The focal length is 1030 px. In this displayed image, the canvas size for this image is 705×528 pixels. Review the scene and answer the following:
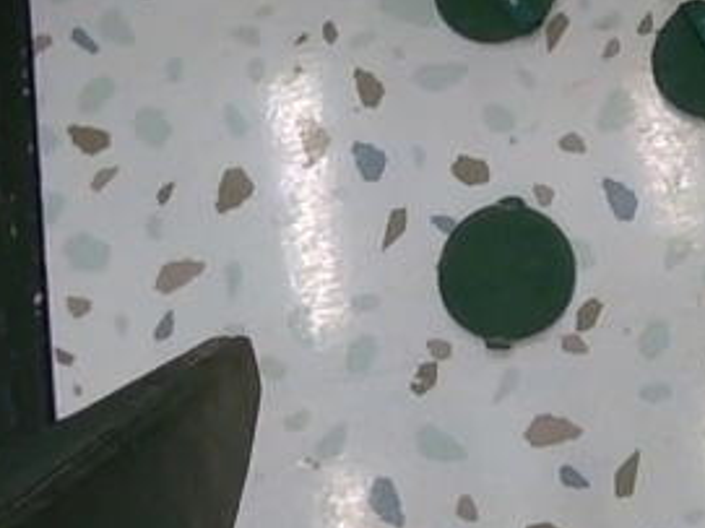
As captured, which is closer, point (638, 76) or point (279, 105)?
point (638, 76)

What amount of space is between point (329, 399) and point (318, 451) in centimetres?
2.0

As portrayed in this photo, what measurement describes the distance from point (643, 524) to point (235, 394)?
25.8 cm

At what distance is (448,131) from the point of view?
41.7cm

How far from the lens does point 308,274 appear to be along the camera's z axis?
1.364 ft

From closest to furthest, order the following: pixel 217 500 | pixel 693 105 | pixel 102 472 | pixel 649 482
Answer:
pixel 102 472 < pixel 217 500 < pixel 649 482 < pixel 693 105

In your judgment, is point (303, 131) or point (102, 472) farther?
point (303, 131)

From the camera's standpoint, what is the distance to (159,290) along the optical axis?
1.407 ft

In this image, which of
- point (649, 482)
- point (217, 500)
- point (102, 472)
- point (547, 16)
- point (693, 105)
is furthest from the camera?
point (547, 16)

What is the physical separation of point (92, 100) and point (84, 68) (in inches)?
0.61

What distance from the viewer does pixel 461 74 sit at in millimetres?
422

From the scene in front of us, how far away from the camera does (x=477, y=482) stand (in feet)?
1.247

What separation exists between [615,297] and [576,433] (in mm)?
54

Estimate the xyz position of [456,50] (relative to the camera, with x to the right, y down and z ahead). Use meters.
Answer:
(0.044, -0.089, 0.425)

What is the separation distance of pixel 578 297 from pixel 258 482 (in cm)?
14.0

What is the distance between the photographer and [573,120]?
405mm

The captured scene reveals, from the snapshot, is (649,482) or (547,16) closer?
(649,482)

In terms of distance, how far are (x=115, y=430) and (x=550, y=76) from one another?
0.333 metres

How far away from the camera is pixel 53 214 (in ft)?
1.471

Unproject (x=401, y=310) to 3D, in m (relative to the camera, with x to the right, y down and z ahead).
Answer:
(0.020, 0.018, 0.403)

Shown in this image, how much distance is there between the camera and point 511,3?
0.414 m

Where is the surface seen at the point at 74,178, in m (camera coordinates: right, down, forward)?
(-0.114, -0.036, 0.450)

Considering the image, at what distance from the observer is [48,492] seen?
3.76 inches
